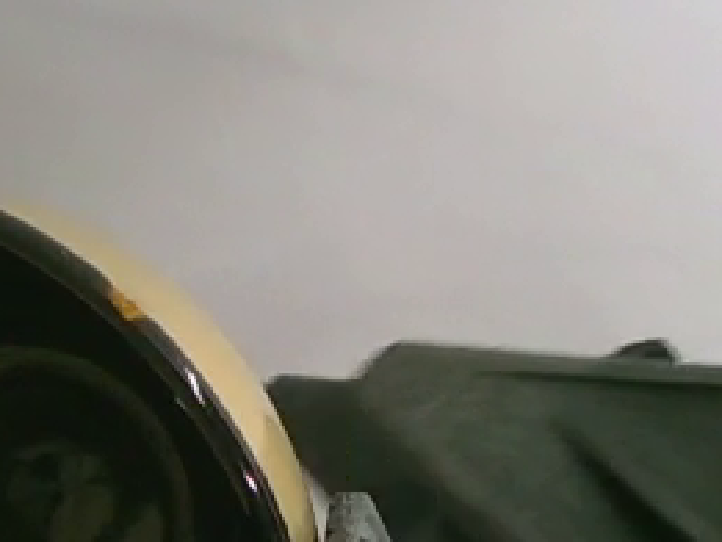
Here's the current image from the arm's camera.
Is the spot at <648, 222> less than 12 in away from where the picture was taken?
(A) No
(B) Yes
A
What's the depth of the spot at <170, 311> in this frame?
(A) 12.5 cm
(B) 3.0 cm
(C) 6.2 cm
A
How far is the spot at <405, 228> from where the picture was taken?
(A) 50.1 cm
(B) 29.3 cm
A
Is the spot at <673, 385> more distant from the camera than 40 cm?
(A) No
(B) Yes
A
